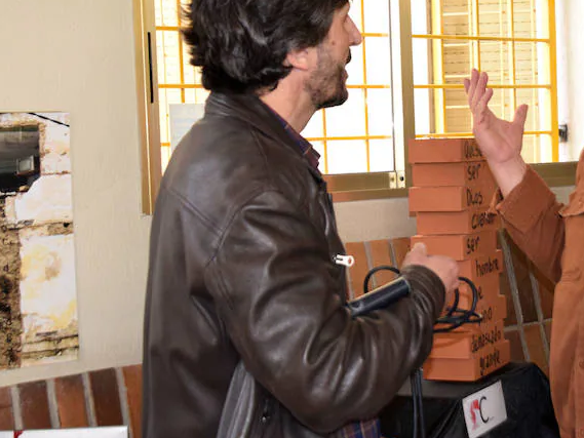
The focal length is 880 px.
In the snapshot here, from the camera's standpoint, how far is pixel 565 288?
6.71 ft

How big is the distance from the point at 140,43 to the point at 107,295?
80 cm

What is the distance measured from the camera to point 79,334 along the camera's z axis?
9.00ft

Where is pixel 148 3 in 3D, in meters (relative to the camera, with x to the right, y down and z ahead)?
(-0.46, -0.69, 2.86)

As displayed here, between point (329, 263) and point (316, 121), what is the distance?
246 centimetres

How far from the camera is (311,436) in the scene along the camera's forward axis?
139 centimetres

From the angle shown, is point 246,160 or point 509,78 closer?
point 246,160

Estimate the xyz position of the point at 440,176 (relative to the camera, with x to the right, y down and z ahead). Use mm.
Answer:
(511, -145, 2988)

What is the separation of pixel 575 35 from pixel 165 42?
2.02 metres

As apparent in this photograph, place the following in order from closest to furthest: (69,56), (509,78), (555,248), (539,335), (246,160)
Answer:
(246,160) → (555,248) → (69,56) → (539,335) → (509,78)

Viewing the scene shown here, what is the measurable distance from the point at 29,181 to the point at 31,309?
1.24ft

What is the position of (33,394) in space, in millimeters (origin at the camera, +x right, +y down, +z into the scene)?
(-745, 507, 2607)

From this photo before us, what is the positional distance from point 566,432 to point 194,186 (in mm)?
1169

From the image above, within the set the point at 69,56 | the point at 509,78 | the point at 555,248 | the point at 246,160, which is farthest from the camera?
the point at 509,78

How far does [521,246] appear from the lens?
7.55ft

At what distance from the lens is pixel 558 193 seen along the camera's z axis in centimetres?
386

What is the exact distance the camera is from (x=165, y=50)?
10.4 feet

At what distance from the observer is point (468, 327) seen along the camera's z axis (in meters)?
2.90

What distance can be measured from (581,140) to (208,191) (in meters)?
3.15

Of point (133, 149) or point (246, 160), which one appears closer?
point (246, 160)

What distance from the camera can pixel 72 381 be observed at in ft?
8.76

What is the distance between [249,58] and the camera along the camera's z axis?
1.44 m

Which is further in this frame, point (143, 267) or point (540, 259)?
point (143, 267)
